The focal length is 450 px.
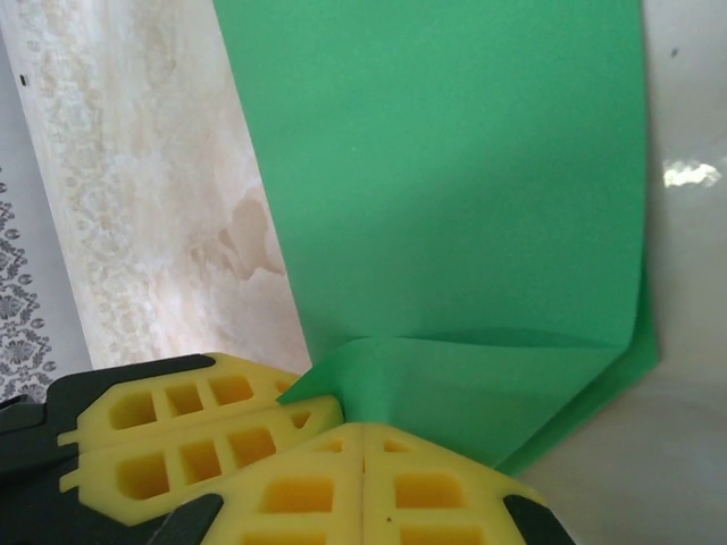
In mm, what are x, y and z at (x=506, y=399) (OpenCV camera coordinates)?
(26, 22, 80)

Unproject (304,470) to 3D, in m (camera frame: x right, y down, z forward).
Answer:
(-0.009, 0.031, 0.070)

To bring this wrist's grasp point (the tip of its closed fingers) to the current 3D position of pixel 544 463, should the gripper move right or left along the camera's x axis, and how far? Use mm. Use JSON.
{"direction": "right", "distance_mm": 33}

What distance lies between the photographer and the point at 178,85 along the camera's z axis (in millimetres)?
168

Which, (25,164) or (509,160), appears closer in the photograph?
(509,160)

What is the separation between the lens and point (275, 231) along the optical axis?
13.7 cm

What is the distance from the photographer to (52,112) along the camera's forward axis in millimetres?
374

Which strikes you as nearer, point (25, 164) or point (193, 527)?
point (193, 527)

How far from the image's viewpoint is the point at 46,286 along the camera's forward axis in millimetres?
563

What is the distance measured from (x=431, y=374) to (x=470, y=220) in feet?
0.106

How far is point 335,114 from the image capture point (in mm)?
104

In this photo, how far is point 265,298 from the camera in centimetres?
15.3

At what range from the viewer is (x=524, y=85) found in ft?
0.226

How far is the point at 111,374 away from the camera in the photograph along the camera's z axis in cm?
11.3

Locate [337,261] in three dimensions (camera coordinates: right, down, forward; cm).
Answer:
(-0.7, -0.4, 11.4)

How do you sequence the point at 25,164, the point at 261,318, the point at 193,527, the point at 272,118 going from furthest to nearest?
the point at 25,164 → the point at 261,318 → the point at 272,118 → the point at 193,527

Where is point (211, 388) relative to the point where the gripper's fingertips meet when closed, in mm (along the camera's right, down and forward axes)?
(-40, -7, 21)

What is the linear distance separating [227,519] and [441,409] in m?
0.046

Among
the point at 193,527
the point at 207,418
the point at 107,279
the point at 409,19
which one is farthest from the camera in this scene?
the point at 107,279

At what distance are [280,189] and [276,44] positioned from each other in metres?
0.038

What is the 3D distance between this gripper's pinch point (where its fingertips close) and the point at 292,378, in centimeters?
3.6

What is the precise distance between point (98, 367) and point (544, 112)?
572 mm

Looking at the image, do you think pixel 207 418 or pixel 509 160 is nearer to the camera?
pixel 509 160

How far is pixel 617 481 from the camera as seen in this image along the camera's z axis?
0.072 meters

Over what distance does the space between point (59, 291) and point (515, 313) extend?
0.643m

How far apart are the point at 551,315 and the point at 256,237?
0.102 m

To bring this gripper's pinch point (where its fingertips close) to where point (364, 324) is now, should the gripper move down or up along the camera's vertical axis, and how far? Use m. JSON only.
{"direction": "up", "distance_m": 0.024}
